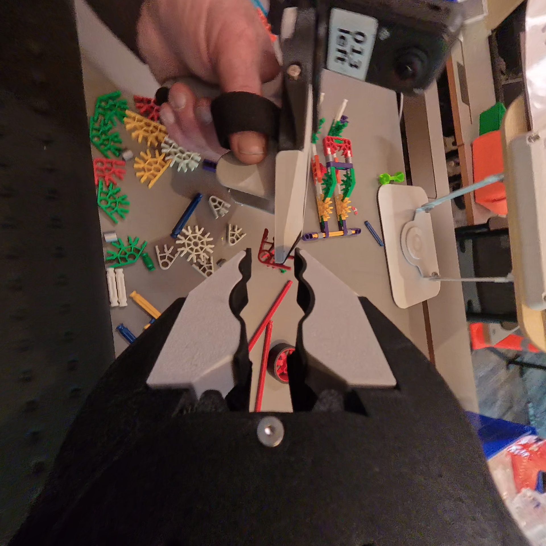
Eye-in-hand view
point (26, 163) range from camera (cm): 16.7
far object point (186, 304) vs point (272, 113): point (272, 113)
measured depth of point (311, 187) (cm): 32.8
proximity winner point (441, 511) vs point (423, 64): point (441, 511)
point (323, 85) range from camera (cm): 35.3
